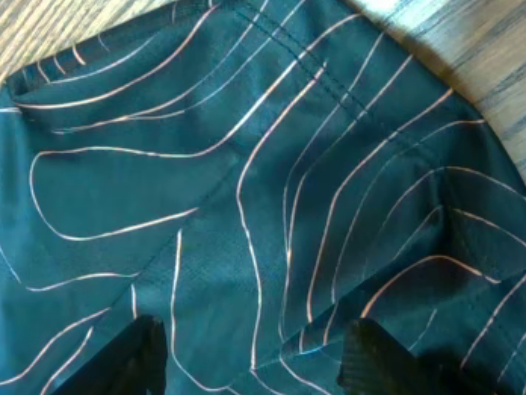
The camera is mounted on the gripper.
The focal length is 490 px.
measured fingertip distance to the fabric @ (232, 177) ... 6.2 cm.
